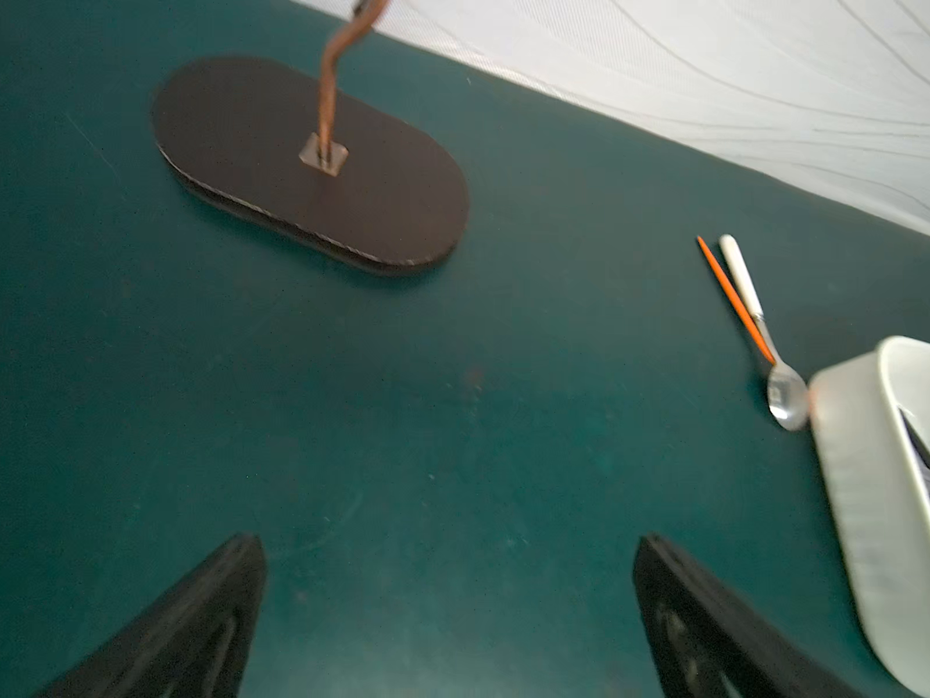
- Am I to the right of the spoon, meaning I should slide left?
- no
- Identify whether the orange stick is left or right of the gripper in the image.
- right
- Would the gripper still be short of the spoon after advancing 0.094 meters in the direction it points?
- yes
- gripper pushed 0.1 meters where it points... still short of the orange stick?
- yes
